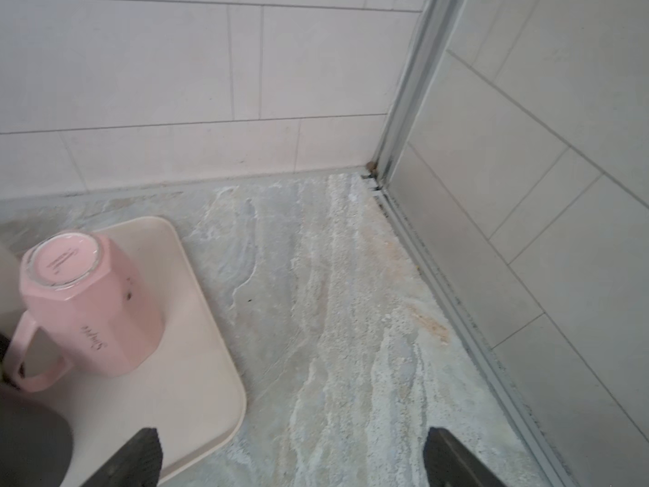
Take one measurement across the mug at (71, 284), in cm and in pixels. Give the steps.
Real size ≈ 11.9 cm
Edges: (61, 232), (88, 371)
Size in pixels = sqrt((88 - 61)^2 + (371 - 232)^2) = 142 px
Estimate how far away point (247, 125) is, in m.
0.441
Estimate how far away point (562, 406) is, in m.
0.314
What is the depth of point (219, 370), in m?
0.308
